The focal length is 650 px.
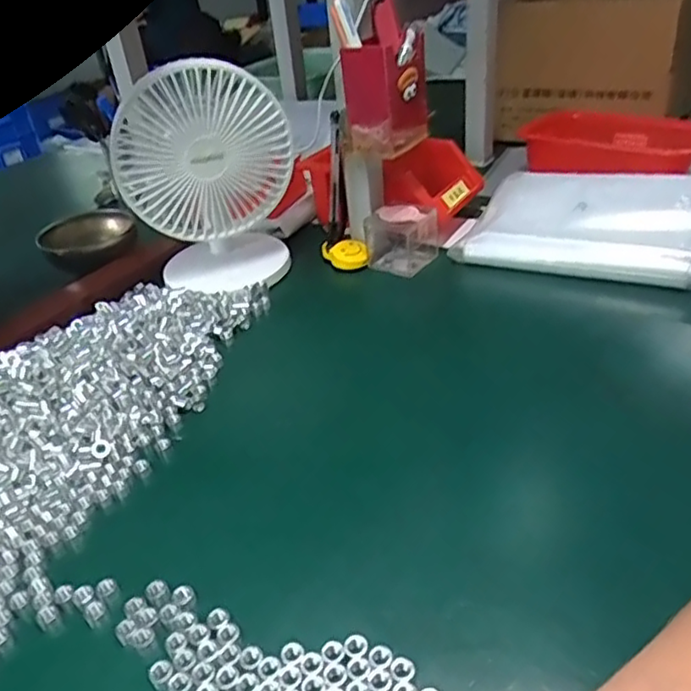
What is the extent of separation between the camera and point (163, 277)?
71.3 centimetres

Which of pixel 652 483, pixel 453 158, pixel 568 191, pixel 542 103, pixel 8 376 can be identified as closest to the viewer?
pixel 8 376

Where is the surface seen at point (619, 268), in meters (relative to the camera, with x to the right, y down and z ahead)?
(0.249, -0.070, 0.590)

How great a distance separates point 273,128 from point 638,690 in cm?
55.3

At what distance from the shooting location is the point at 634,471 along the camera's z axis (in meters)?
0.605

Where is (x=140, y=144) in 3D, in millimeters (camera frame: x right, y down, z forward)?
(-191, -188, 609)

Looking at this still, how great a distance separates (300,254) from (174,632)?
47.6cm

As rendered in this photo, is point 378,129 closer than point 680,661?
No

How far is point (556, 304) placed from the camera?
0.621 meters

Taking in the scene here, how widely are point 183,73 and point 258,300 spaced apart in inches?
8.67

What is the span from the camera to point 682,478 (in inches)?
22.84

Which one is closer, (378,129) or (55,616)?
(55,616)

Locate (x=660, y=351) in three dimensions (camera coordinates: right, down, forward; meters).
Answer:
(0.268, 0.005, 0.553)

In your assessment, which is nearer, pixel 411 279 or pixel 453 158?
pixel 411 279

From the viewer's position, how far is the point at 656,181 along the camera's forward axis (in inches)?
25.78

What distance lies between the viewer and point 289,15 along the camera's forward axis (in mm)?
1038

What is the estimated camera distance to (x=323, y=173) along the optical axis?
2.476 ft

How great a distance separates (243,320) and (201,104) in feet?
0.664

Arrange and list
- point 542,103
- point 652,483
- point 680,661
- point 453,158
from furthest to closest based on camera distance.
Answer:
1. point 542,103
2. point 453,158
3. point 652,483
4. point 680,661

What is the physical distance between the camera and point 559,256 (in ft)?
2.033

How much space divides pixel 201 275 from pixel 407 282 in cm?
22.4

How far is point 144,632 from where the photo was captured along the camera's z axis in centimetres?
35.6

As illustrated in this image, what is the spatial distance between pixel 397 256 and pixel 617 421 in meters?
0.276
